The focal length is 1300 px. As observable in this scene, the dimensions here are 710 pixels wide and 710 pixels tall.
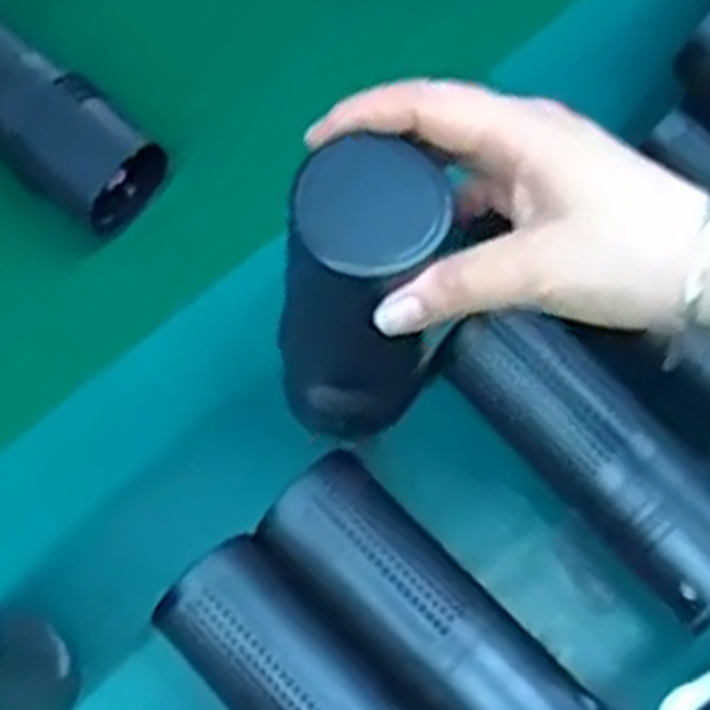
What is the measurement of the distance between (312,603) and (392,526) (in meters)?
0.047

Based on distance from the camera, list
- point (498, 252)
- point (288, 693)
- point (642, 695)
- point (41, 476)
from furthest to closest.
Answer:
point (41, 476) → point (642, 695) → point (288, 693) → point (498, 252)

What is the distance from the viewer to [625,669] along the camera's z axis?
1.852 ft

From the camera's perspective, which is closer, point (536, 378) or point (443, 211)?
point (443, 211)

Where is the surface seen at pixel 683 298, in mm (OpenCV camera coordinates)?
(102, -17, 405)

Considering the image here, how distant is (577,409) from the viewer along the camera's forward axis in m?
0.549

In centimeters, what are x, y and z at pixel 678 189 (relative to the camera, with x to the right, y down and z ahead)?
(10.1, -5.2, 41.0)

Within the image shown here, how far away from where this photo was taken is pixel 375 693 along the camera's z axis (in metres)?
0.514

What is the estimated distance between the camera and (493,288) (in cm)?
41.5

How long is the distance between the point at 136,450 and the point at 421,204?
0.300 m

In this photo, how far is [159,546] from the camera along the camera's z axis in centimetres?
67.6

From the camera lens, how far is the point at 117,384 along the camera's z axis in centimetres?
68.0

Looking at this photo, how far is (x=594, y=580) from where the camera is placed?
567 mm

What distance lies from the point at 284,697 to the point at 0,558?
222 millimetres

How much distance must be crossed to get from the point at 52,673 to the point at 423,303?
0.213 meters

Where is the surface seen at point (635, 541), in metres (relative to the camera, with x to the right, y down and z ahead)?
(0.118, 0.079, 0.546)

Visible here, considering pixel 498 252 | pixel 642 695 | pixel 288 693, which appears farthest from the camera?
pixel 642 695

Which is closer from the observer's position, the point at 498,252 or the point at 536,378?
the point at 498,252

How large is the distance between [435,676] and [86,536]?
0.236m

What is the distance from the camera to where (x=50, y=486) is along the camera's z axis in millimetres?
673

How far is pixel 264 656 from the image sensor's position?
511 millimetres

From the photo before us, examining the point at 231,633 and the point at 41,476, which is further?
the point at 41,476

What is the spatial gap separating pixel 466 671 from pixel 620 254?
197 millimetres
